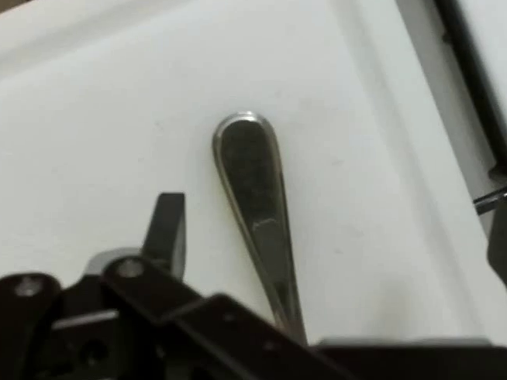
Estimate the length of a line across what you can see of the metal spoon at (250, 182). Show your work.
Physical size: about 6.9 cm
Edge pixels: (239, 112), (273, 311)
Apparent size = sqrt((273 - 239)^2 + (311 - 112)^2) = 202 px
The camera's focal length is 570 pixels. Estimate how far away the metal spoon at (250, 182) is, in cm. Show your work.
Distance = focal length * physical size / apparent size = 570 * 6.9 / 202 = 19.5 cm
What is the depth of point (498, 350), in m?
0.10
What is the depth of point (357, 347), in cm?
9.5
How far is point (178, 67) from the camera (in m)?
0.20
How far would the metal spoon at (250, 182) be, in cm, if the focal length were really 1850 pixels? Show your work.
Distance = focal length * physical size / apparent size = 1850 * 6.9 / 202 = 63.2 cm
